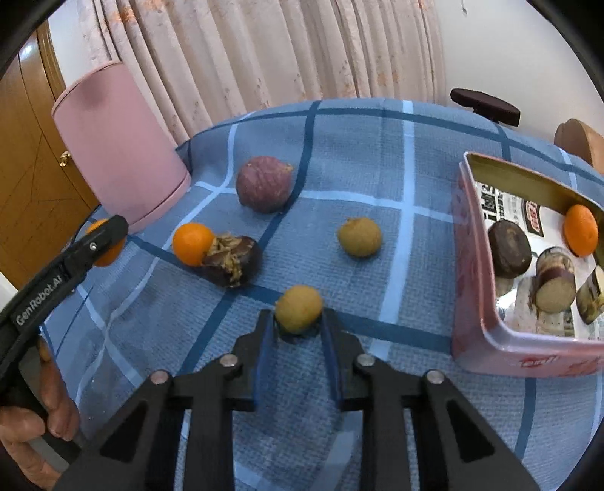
Give me the width of the large purple-red fruit near (264, 184), please.
A: 26mm
B: 7mm
C: 48mm
D: 14mm
-> C
Quick check: how far is the small tan fruit near (298, 309) from the ragged husk near (231, 260)?
A: 34mm
B: 56mm
C: 94mm
D: 20mm
-> B
